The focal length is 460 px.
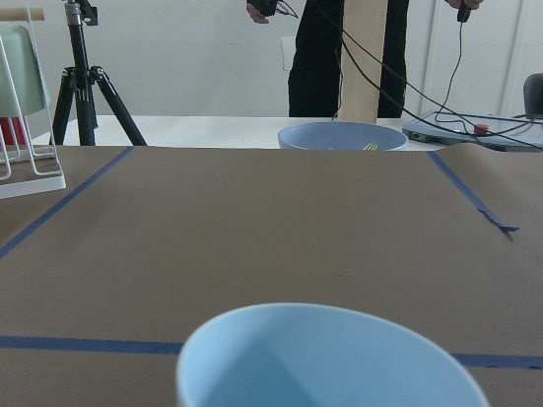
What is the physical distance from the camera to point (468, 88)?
2.41 meters

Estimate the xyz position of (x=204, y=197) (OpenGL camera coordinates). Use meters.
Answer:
(-0.067, 0.006, -0.457)

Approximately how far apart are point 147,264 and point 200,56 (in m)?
2.22

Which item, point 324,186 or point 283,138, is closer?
point 324,186

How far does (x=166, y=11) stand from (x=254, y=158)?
201.3 centimetres

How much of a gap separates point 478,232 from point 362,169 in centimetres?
17.9

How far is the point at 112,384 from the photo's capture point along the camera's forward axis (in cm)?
22.9

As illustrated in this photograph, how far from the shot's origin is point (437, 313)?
28.3 centimetres

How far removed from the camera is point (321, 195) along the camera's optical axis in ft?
1.52

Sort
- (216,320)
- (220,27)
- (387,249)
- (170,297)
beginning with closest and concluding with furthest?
(216,320)
(170,297)
(387,249)
(220,27)

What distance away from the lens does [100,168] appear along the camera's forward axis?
543 mm

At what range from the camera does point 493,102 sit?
2.44 metres

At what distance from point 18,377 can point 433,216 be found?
1.126 ft

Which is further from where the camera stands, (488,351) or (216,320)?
(488,351)

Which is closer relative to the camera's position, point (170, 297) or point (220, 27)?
point (170, 297)

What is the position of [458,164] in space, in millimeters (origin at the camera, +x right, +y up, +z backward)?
(222, 47, -547)

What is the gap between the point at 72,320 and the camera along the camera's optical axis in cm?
27.6

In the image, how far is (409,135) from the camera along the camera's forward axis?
1054 mm

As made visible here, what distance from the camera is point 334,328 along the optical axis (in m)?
0.17

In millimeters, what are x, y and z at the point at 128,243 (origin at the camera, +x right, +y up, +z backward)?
(-115, -32, -366)

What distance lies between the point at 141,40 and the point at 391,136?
1.97 metres

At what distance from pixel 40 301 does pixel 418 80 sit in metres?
2.40

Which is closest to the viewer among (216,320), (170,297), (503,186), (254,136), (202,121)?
(216,320)
